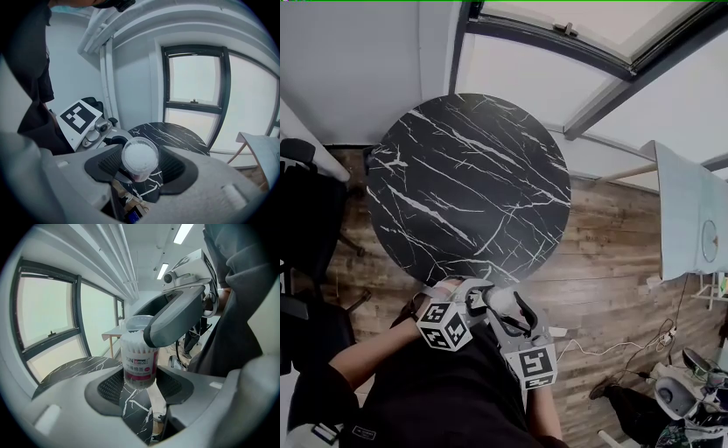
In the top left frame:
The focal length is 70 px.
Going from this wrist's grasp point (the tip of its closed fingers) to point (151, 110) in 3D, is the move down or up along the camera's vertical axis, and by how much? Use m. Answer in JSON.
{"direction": "up", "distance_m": 0.067}

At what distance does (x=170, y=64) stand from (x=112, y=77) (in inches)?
34.95

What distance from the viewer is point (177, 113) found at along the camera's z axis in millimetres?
1011

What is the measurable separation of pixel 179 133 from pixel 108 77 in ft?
3.73

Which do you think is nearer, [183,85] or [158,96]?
[158,96]

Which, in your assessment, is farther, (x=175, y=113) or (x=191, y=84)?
(x=175, y=113)

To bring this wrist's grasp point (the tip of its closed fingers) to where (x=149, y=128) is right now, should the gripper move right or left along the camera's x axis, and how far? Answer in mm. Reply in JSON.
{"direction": "right", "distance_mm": 114}

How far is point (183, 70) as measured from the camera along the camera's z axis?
0.76 meters

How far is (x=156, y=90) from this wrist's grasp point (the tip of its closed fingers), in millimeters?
733

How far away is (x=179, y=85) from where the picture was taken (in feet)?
2.86

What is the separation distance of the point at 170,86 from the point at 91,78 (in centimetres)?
142.6

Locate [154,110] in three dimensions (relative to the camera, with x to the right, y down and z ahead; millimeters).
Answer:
(181, -19, 844)

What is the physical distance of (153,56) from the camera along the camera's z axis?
2.038ft

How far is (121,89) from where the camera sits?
103.7cm

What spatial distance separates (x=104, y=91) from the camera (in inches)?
38.41

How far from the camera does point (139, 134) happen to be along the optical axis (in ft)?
2.16

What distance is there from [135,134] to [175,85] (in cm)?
90.1

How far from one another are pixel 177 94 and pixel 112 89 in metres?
0.98

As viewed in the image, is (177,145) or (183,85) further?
(183,85)

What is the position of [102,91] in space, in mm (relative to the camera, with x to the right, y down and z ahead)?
(-801, -423, 1231)

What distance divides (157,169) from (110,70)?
46.49 inches

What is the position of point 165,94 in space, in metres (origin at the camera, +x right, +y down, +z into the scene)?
(0.380, -0.263, 0.957)

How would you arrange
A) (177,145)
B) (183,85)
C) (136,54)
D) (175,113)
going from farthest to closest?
(175,113) > (183,85) > (136,54) > (177,145)

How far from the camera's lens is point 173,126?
2.398ft

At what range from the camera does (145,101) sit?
87.6cm

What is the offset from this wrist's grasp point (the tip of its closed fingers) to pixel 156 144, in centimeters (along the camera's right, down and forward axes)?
(13.9, 22.1, 40.7)

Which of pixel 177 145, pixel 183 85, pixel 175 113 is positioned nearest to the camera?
pixel 177 145
